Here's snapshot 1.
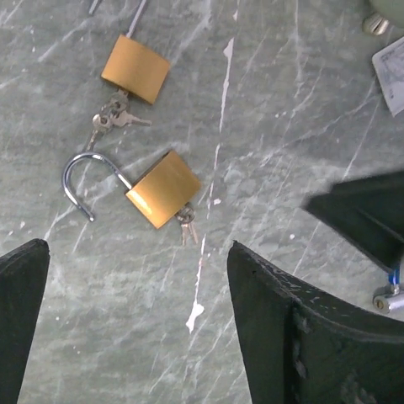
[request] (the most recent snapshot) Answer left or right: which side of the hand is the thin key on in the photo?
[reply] Left
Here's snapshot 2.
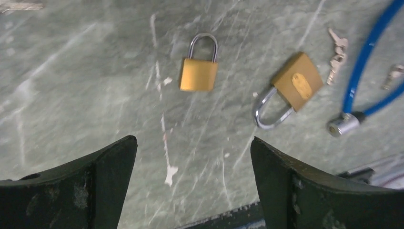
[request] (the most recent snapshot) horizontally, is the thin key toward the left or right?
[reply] Right
